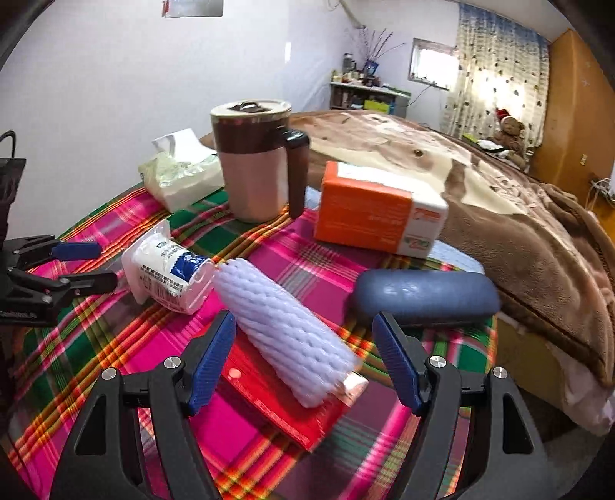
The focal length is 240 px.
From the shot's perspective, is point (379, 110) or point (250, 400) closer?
point (250, 400)

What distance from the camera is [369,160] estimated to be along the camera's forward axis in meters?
0.65

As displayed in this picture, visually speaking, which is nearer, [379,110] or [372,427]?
[372,427]

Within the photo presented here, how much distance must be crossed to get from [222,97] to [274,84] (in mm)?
482

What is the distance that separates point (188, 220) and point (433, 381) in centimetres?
29.2

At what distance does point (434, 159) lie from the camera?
68.2cm

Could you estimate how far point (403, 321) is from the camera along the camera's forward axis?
0.582 ft

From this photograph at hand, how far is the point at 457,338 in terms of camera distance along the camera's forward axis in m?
0.17

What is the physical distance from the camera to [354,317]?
0.19 m

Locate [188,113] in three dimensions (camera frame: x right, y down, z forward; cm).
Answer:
(-67.4, -83.9, 110.2)

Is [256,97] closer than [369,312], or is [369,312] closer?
[369,312]

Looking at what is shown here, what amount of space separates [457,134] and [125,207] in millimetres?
2578

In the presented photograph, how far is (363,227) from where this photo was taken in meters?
0.23

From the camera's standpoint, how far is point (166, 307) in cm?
16.5

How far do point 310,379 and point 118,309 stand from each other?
188 millimetres

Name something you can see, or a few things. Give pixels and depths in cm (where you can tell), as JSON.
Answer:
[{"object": "white packet", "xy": [169, 274], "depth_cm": 15.2}, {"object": "dark blue oblong case", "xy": [423, 296], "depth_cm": 18.2}, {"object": "brown blanket", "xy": [518, 214]}, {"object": "orange-and-white carton", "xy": [379, 209], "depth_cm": 22.2}, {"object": "white foam mesh sleeve", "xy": [285, 332]}, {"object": "flat red packet", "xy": [270, 391], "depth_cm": 11.9}]

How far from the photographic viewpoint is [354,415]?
13.1 centimetres

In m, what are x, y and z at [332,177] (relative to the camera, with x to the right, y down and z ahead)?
(0.030, -0.077, 0.224)
